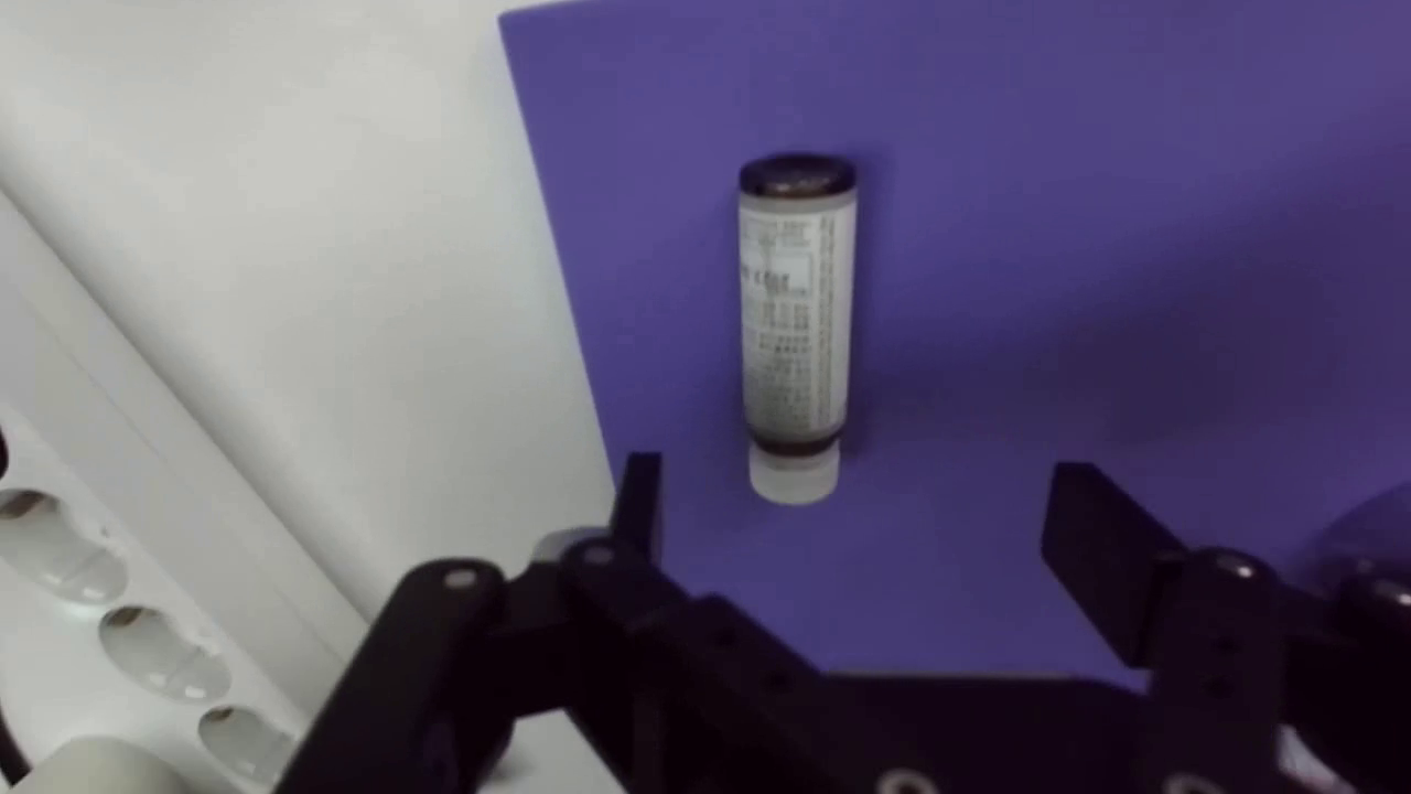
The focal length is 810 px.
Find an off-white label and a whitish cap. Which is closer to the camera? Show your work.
Off-white label: pixel (784, 332), depth ≈ 17.3 cm
Whitish cap: pixel (794, 478), depth ≈ 19.4 cm
Comparison: 17.3 < 19.4
Closer to the camera: off-white label
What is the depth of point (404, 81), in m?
0.180
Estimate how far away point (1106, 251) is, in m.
0.175
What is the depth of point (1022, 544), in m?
0.217
